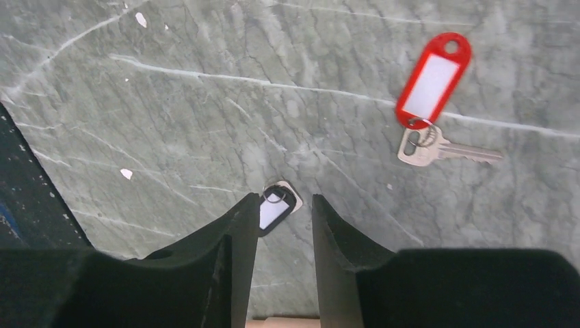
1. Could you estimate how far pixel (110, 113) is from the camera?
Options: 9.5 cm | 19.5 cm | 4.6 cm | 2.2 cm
19.5 cm
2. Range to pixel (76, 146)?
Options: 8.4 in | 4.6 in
8.4 in
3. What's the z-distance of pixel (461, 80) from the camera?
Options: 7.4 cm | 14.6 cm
14.6 cm
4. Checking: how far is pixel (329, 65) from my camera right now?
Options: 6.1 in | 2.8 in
6.1 in
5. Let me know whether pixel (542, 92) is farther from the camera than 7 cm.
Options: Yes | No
Yes
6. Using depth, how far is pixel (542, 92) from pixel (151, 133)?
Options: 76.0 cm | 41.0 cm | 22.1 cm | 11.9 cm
22.1 cm
